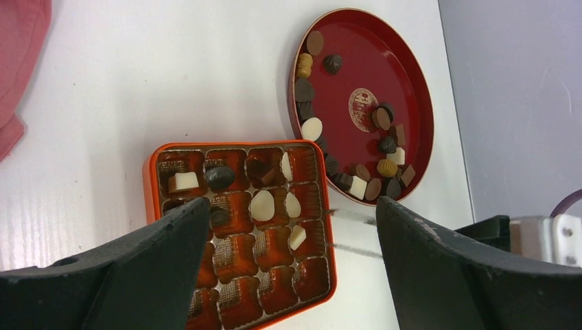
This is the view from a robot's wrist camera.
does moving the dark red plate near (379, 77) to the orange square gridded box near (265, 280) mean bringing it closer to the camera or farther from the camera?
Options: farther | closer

closer

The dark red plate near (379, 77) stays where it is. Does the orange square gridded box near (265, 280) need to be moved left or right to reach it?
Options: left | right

right

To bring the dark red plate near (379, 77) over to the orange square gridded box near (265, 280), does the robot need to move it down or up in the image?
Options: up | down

down

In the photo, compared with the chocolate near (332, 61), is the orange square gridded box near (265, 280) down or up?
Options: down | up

down

